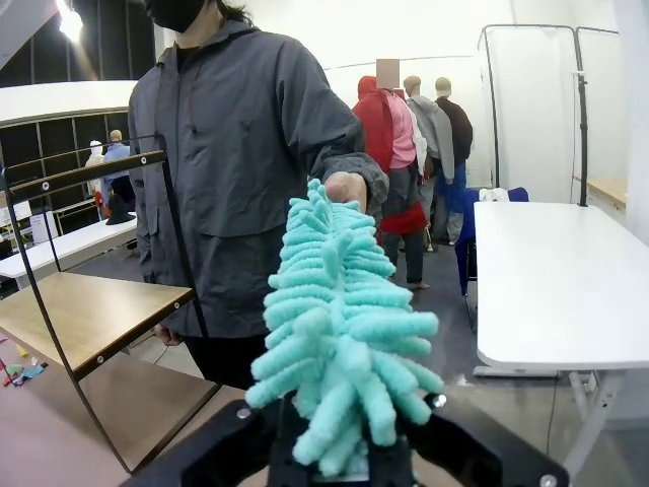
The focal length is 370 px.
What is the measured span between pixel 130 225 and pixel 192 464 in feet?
6.927

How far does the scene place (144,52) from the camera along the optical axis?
544.6 cm

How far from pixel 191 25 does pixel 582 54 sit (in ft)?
10.959

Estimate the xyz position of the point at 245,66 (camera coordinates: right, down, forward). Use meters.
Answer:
(-0.140, -0.337, 0.587)

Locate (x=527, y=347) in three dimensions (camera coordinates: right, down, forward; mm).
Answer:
(320, 146, 499)

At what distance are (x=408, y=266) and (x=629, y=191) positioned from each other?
4.861 feet

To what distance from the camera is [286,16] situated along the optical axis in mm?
4788

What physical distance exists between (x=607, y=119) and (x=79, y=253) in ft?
12.868

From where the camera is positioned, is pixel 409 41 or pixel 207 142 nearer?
pixel 207 142

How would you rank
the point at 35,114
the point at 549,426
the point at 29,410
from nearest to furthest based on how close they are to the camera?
the point at 29,410
the point at 549,426
the point at 35,114

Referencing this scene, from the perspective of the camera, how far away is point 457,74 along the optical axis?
177.97 inches

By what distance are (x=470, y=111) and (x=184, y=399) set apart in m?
5.231

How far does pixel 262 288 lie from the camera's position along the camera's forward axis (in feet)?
2.184

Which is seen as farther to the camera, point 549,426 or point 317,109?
point 549,426

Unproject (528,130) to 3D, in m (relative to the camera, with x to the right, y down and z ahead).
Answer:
(1.762, -1.063, 2.668)

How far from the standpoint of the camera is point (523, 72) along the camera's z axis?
255.5cm

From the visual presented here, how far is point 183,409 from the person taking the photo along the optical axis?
0.458 m

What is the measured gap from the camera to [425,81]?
4.671 meters

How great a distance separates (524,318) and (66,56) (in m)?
6.587

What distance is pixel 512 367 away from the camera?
476 millimetres

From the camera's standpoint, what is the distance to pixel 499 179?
2.876 metres

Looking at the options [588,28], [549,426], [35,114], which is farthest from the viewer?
[35,114]

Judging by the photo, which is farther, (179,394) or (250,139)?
(250,139)
